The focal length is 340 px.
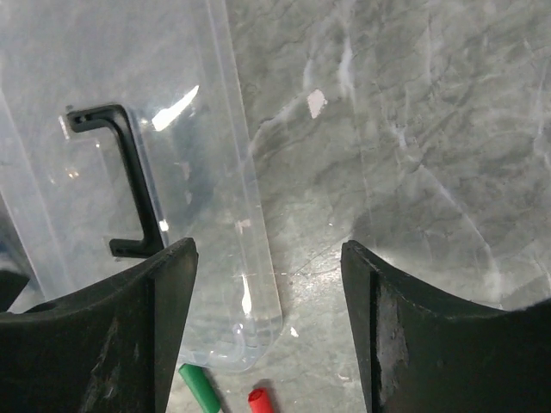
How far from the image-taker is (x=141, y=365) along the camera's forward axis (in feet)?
0.29

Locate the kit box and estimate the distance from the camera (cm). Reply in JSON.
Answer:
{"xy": [172, 129], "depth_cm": 17.3}

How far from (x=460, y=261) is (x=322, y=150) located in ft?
0.24

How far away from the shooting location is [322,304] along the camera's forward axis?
0.17 meters

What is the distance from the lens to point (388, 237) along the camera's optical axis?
0.489 ft

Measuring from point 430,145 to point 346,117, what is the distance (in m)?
0.03

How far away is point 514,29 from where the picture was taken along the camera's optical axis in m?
0.11

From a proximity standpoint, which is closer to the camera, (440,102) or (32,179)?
(440,102)

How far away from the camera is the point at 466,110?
0.12 metres

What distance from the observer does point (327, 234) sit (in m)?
0.16

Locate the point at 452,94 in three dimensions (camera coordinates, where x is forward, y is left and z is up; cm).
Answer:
(12.2, -6.2, 4.0)

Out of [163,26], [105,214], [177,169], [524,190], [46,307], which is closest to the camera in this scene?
[46,307]

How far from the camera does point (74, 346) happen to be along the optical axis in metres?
0.06

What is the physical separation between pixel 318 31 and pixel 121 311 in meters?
0.12

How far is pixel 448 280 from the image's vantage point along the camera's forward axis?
145mm

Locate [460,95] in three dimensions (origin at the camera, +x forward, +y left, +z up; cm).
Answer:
(12.1, -6.4, 3.9)

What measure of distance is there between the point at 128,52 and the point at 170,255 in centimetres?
11.2

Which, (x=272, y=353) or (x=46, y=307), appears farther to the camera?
(x=272, y=353)
